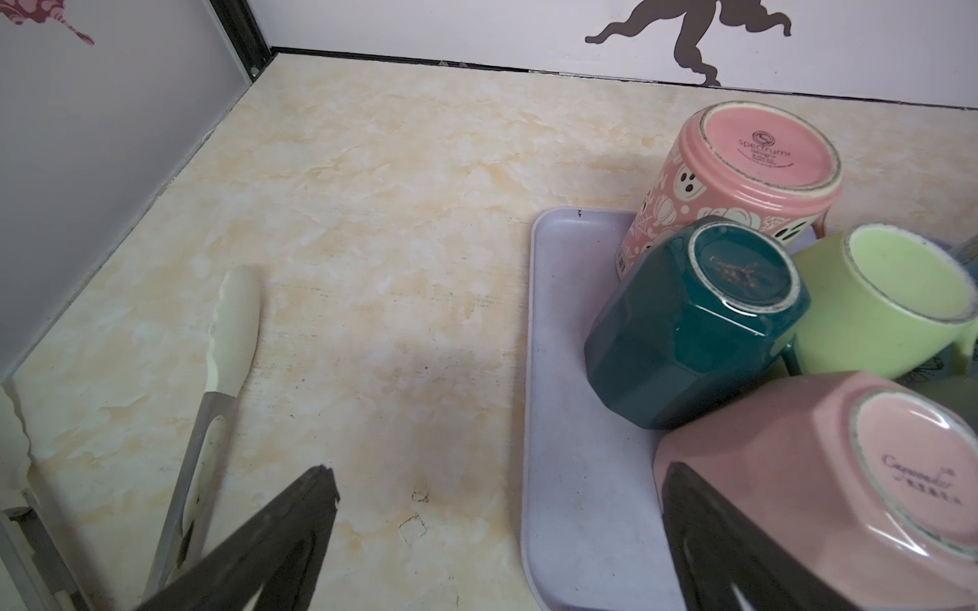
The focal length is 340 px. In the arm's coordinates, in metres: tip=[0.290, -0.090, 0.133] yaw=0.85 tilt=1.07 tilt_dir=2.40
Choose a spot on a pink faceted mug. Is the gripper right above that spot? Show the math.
Pink faceted mug: at (846, 477)
Going straight down, the gripper lands at: (487, 514)
Gap right in the picture ≈ 0.114 m
Gap up in the picture ≈ 0.003 m
Picture right, in the arm's axes = (cos(yaw), sin(yaw)) = (cos(0.85), sin(0.85)) = (0.660, 0.751)
Picture up, in the arm's axes = (-sin(yaw), cos(yaw)) = (-0.751, 0.660)
Move = gap right × picture right + gap up × picture up = 0.114 × (0.660, 0.751) + 0.003 × (-0.751, 0.660) = (0.073, 0.088) m
Target = tip + move = (0.290, -0.090) + (0.073, 0.088) = (0.363, -0.002) m
Distance to move = √(0.073² + 0.088²) = 0.114 m
Lined up (within 0.02 m)? 0.114 ≥ 0.02, so no
